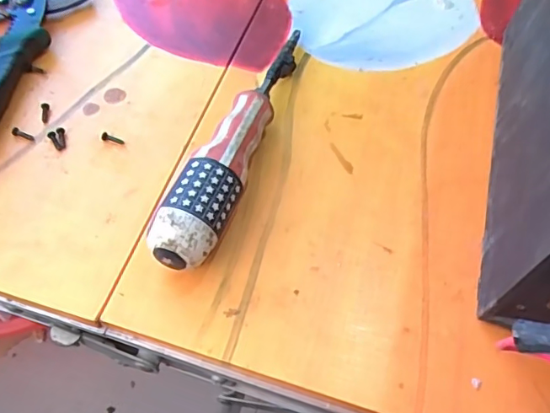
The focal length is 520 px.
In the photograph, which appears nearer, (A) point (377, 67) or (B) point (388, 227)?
(B) point (388, 227)

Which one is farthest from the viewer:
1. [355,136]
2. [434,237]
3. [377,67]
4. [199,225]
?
[377,67]

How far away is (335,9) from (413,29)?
0.057 meters

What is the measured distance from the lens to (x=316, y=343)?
0.244 m

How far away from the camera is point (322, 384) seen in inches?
9.23

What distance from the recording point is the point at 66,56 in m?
0.332

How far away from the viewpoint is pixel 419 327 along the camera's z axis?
0.828 feet

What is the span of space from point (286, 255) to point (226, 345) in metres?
0.056

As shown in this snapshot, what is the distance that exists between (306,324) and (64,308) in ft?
0.376

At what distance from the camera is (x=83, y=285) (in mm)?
246

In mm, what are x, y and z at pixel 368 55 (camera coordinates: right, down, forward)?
(63, -102, 351)

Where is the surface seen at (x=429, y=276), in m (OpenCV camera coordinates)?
(0.080, 0.036, 0.268)

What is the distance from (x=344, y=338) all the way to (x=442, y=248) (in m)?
0.076

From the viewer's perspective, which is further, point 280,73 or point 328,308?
point 280,73

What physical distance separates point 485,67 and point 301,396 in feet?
0.818

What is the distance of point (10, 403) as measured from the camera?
2.355 feet

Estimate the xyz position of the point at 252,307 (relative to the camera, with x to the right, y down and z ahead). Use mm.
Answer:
(-11, 49, 250)

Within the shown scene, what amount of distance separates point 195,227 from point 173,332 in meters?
0.052

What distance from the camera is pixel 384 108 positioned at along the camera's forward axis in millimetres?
327

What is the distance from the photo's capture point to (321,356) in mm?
241

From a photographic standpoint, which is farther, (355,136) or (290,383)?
(355,136)

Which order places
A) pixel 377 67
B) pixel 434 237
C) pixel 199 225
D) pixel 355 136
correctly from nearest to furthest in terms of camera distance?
pixel 199 225 → pixel 434 237 → pixel 355 136 → pixel 377 67

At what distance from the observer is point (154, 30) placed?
1.130ft
